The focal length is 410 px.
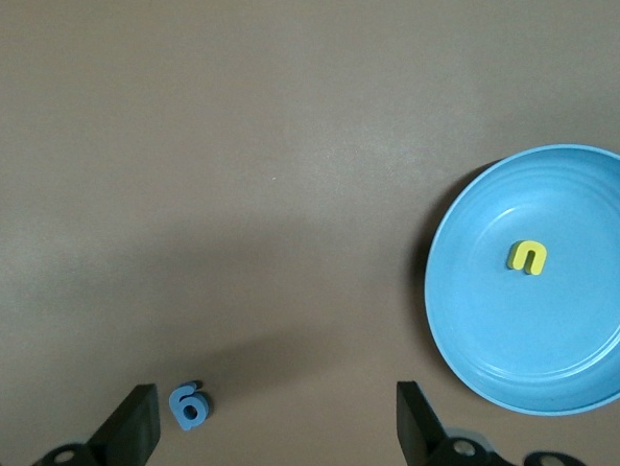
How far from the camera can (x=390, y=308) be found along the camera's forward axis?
0.310 meters

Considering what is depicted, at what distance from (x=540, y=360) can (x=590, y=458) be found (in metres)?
0.101

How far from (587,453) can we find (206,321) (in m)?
0.325

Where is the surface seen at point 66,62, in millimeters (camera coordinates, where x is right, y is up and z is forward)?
(-176, 123, 289)

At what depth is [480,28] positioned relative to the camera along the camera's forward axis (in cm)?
30.3

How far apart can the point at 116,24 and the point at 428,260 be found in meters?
0.279

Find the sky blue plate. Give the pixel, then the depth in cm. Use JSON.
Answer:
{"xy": [583, 353], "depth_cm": 30.8}

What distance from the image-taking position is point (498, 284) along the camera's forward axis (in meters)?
0.306

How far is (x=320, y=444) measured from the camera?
1.028 ft

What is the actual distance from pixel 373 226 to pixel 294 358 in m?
0.118

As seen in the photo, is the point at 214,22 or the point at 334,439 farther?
the point at 334,439

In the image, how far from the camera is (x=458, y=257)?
0.302 metres

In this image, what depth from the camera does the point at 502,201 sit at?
301 millimetres

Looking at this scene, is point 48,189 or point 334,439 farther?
point 334,439

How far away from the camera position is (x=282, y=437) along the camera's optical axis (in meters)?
0.311

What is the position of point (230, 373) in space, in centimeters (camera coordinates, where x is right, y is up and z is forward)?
(-6.1, -10.8, 30.7)

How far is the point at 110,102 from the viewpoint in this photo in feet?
0.958
